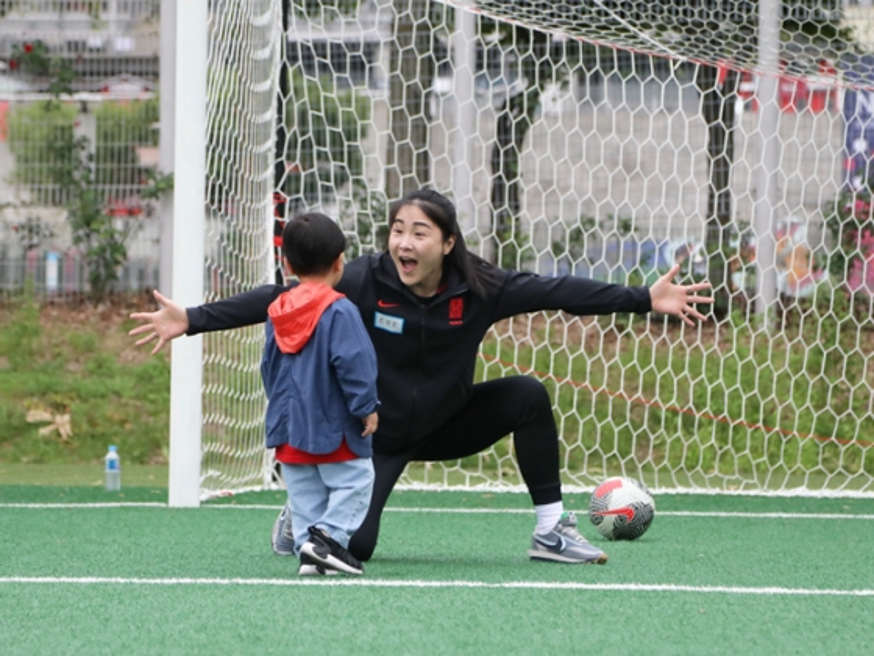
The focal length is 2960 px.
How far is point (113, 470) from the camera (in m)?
14.36
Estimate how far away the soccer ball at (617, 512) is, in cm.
1060.9
